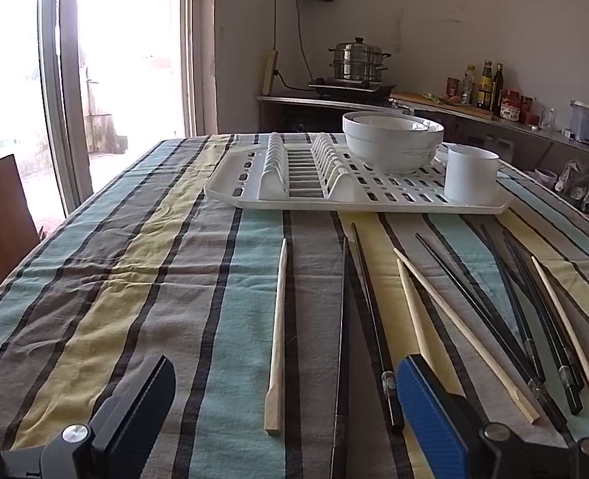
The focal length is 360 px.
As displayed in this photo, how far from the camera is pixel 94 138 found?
311.1cm

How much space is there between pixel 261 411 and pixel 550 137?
1482mm

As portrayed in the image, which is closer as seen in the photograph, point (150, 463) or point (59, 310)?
point (150, 463)

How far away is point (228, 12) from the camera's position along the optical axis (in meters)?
1.348

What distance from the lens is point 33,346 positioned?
7.63 inches

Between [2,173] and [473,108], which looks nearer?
[2,173]

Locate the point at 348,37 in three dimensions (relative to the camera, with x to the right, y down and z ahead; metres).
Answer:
(0.303, -1.139, 1.784)

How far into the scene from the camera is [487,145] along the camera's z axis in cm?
152.7

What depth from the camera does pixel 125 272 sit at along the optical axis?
282 mm

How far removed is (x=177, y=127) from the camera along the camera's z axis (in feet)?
5.246

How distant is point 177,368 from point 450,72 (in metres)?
1.905

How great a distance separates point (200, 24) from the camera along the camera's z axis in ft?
4.388

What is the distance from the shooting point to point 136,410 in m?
0.078

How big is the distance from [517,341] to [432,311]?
0.225ft

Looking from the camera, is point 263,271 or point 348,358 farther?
point 263,271

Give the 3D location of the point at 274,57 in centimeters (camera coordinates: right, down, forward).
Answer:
(-9.4, -88.9, 160.2)

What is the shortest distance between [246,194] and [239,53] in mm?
1349

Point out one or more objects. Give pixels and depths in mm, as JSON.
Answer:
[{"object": "black chopstick", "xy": [340, 364], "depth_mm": 200}, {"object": "white drying rack", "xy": [351, 194], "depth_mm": 398}, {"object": "white cup", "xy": [471, 174], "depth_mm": 394}, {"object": "wooden chopstick", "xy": [277, 344], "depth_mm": 211}]
